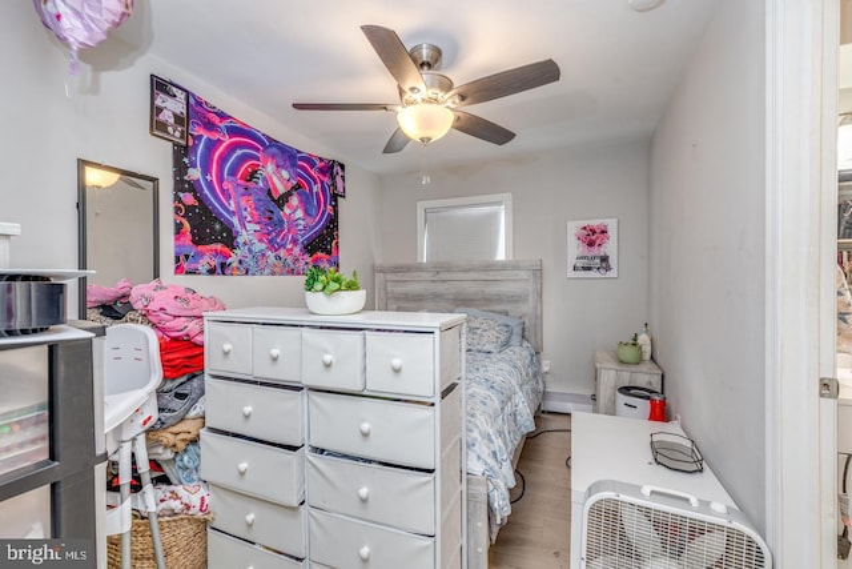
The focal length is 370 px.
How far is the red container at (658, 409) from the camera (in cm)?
228.1
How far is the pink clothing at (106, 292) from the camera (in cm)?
165.7
